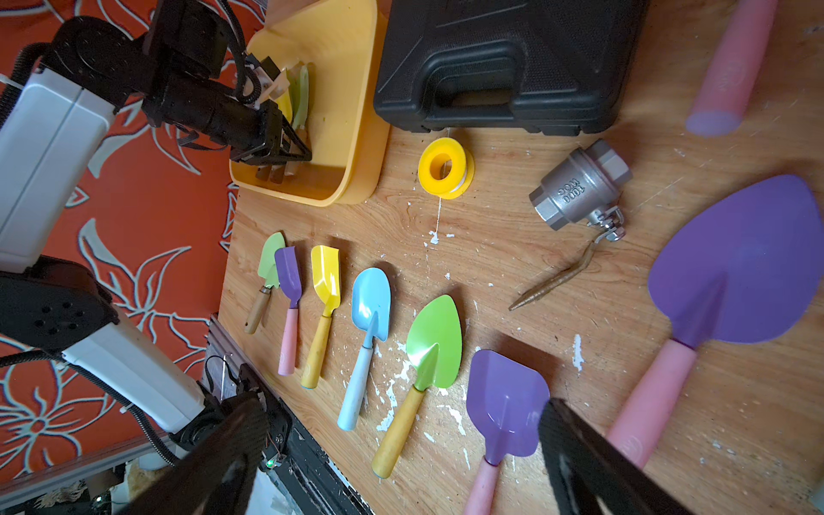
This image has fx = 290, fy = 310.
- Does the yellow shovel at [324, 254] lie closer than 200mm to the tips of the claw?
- No.
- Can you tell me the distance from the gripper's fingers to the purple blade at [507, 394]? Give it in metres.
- 0.217m.
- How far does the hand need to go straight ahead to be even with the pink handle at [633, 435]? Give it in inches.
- 2.5in.
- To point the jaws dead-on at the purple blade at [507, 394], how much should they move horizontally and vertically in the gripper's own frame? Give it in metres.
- 0.098m to the right / 0.147m down.
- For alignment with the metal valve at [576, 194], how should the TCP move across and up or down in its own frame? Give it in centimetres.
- 12.9cm to the right / 2.7cm up.
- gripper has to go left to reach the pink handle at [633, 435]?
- No.
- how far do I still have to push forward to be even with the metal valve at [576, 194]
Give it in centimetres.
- 15.2cm.
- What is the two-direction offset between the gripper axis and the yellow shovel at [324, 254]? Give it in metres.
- 0.123m to the left / 0.113m down.
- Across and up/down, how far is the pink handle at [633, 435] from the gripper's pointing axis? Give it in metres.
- 0.158m to the right / 0.107m down.
